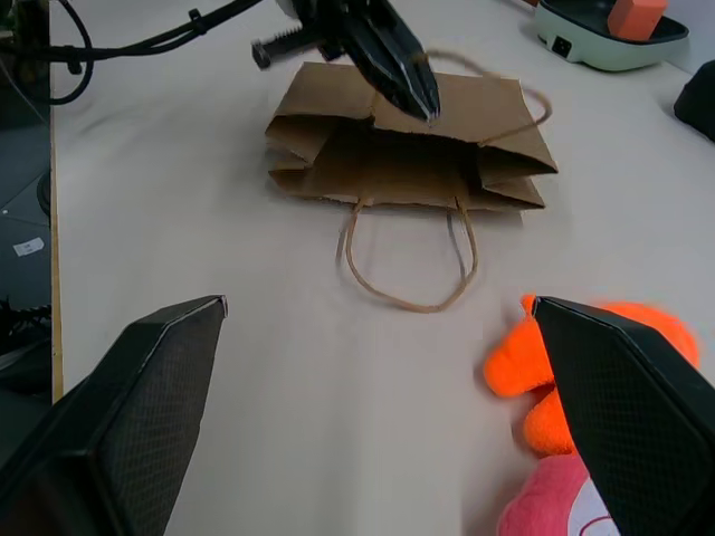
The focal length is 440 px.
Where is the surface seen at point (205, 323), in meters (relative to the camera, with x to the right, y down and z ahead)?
(-0.029, 0.011, 0.088)

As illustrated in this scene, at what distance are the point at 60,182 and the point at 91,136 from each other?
61 millimetres

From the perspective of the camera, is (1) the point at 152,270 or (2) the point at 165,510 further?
(1) the point at 152,270

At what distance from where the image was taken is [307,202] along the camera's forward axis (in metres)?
0.334

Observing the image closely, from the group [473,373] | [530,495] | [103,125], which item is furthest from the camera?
[103,125]

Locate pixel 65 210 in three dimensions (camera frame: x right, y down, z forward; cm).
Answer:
(-20.1, -4.0, 30.9)

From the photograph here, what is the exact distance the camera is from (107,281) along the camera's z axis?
0.273m

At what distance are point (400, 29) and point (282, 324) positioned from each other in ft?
0.580

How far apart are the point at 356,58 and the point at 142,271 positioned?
0.184 meters

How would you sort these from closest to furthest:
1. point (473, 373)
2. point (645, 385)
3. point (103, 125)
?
point (645, 385) < point (473, 373) < point (103, 125)

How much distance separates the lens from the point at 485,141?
1.007 feet

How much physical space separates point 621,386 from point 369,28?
221 millimetres

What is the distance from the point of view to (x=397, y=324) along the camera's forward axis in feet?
0.896

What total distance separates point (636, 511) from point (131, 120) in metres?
0.432

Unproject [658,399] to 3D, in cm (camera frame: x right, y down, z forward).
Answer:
(4.3, 1.9, 6.2)

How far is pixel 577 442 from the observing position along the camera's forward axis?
83 mm

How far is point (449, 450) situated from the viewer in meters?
0.225

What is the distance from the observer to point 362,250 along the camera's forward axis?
309mm

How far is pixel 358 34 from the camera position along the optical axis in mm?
233

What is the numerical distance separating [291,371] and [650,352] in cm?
19.9

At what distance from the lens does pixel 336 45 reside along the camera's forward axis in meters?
0.260

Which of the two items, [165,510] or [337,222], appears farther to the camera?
[337,222]
